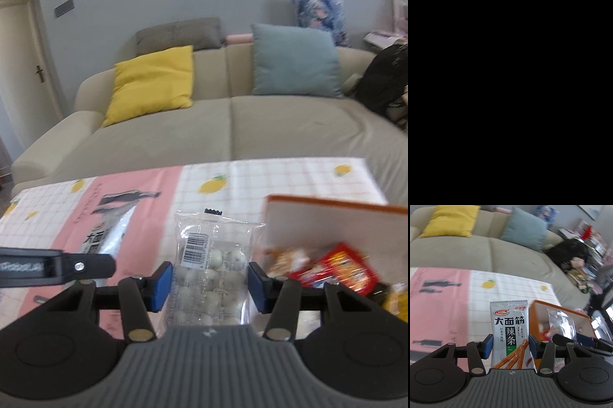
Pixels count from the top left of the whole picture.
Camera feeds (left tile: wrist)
Question: Please report the distance between the lens and the beige sofa located at (x=230, y=125). I need it in inches. Leave out the unit.
Answer: 32.4

Question: Which is farther out, the orange-rimmed box located at (x=349, y=207) or the teal cushion located at (x=296, y=60)?
Answer: teal cushion

Question: What depth would a depth sensor at the camera report for the yellow cushion located at (x=151, y=82)? I need it in inches. Leave out the unit.
Answer: 39.7

